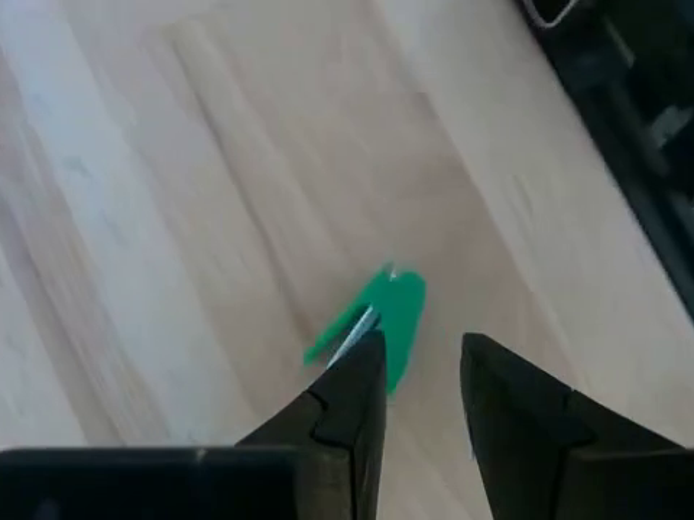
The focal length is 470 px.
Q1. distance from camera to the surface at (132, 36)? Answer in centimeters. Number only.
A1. 16.4

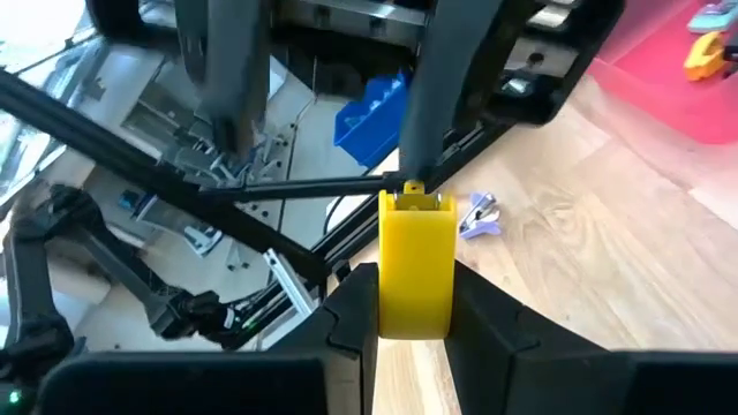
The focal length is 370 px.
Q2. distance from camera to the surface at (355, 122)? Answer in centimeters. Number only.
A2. 239.9

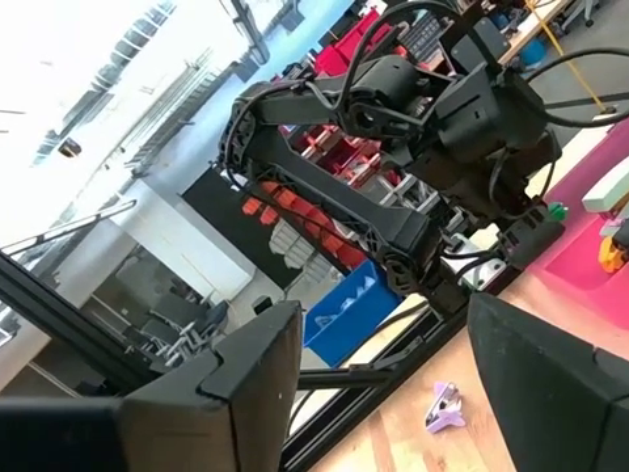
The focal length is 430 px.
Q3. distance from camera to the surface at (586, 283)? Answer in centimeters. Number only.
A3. 43.0

